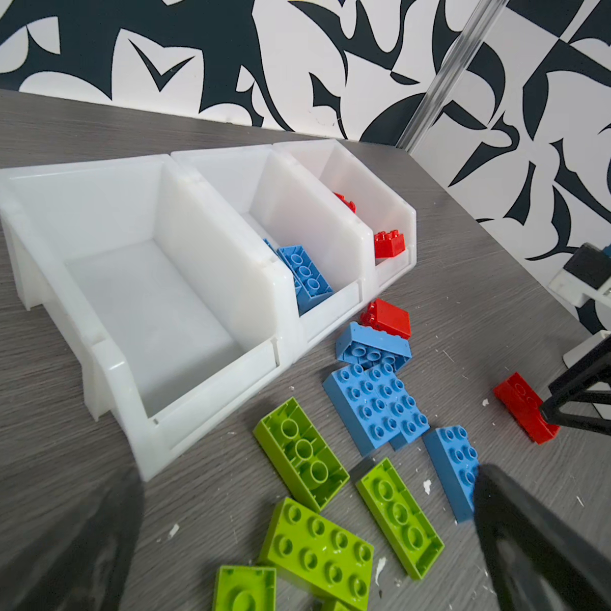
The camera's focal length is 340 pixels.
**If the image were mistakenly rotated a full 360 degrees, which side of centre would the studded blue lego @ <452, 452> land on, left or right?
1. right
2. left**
1

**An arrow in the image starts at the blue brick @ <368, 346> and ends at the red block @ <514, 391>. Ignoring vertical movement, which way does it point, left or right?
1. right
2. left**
1

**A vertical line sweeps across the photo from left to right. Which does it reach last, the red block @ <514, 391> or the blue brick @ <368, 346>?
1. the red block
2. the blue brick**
1

